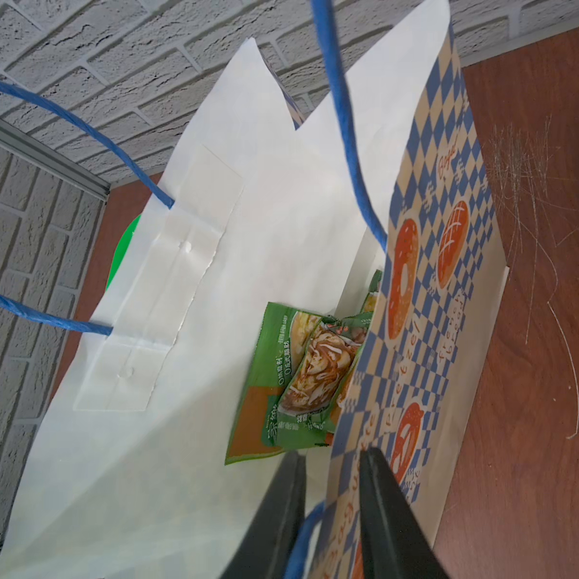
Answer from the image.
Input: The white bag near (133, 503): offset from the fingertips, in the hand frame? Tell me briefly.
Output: Looks like 127 millimetres left, 115 millimetres down and 60 millimetres forward.
